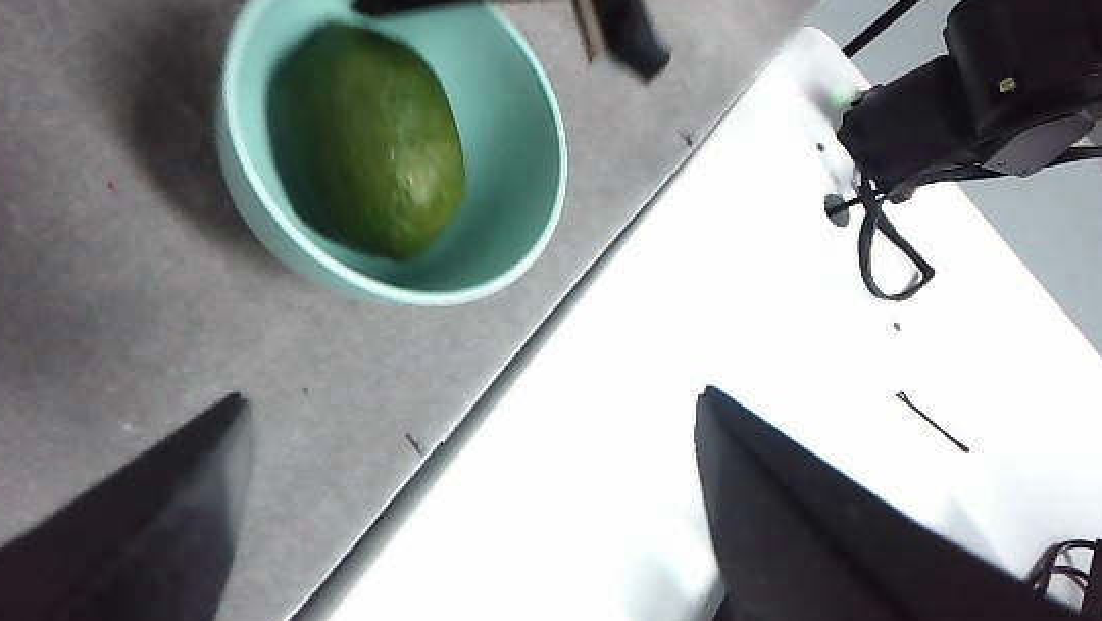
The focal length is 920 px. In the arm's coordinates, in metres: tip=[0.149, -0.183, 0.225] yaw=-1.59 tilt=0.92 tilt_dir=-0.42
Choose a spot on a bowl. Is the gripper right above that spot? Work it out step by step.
Bowl: pixel (513, 139)
Going straight down, the gripper lands at: (180, 557)
Offset right in the image ≈ 0.095 m
Offset up in the image ≈ 0.148 m
Image right, in the arm's axes = (cos(yaw), sin(yaw)) = (cos(-1.59), sin(-1.59)) = (-0.019, -1.000)
Image up, in the arm's axes = (-sin(yaw), cos(yaw)) = (1.000, -0.019)
Move = offset right × image right + offset up × image up = 0.095 × (-0.019, -1.000) + 0.148 × (1.000, -0.019) = (0.146, -0.098) m
Goal = tip + move = (0.149, -0.183) + (0.146, -0.098) = (0.295, -0.281) m
Length of the move = √(0.146² + (-0.098)²) = 0.176 m
Lined up (within 0.02 m)? 0.176 ≥ 0.02, so no
